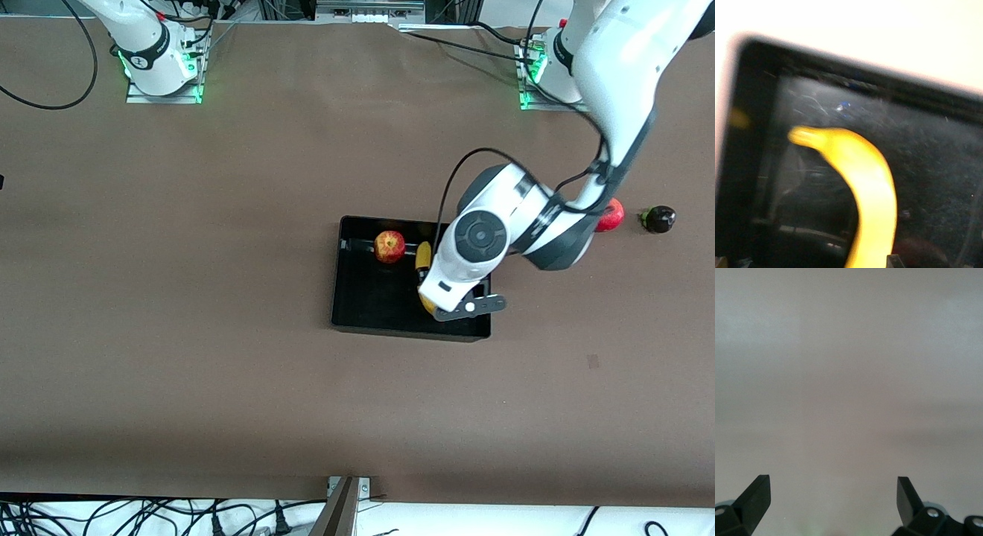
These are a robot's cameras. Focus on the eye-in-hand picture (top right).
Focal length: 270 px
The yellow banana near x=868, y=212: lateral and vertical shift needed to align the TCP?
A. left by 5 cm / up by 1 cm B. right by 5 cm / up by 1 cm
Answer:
B.
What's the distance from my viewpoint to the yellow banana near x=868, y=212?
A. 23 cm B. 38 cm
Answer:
A.
